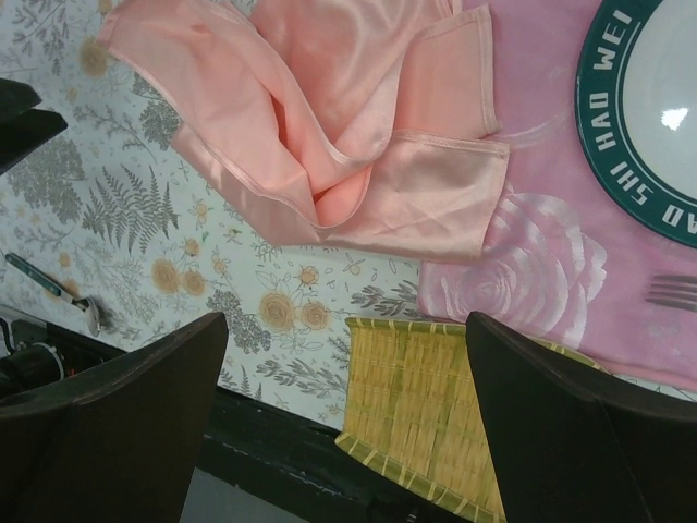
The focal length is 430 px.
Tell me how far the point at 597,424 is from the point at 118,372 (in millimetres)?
92

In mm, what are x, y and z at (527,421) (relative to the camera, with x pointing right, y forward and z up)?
(41, 97, -35)

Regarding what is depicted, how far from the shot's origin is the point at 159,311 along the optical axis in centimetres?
49.0

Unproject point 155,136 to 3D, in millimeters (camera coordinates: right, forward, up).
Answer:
(-196, 430, 131)

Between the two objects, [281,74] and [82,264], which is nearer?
[281,74]

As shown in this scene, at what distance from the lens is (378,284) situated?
1.204 feet

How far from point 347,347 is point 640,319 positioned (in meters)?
0.229

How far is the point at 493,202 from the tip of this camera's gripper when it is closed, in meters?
0.178

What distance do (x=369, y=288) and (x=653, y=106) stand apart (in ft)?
0.763

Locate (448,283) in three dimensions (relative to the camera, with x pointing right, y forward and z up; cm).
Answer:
(7.4, 31.8, -1.3)

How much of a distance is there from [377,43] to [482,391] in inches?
10.46

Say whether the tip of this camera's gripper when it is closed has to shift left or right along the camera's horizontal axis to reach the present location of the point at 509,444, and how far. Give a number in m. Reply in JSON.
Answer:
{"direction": "right", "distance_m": 0.042}

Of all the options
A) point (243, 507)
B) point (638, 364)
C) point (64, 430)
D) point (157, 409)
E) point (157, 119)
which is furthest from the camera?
point (243, 507)

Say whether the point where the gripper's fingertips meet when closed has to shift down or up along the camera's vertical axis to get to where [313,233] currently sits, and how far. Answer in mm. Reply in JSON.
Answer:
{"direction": "up", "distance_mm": 43}

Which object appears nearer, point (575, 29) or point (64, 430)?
point (64, 430)

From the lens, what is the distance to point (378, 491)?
0.421 metres

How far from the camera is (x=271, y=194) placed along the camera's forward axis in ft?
1.025

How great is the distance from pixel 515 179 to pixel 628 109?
7.5 cm

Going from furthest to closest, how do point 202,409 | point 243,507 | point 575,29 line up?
point 243,507, point 575,29, point 202,409

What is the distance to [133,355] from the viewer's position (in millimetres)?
101

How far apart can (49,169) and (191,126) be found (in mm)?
282

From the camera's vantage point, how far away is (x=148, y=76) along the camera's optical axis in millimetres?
378

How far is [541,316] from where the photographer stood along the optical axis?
0.302 metres

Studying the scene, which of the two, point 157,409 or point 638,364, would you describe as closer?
point 157,409

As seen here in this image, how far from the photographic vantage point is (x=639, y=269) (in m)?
0.278

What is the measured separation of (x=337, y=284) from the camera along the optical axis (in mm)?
384

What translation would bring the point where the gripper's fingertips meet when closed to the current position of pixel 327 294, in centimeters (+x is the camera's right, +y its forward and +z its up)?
(-1.8, 24.2, -0.7)
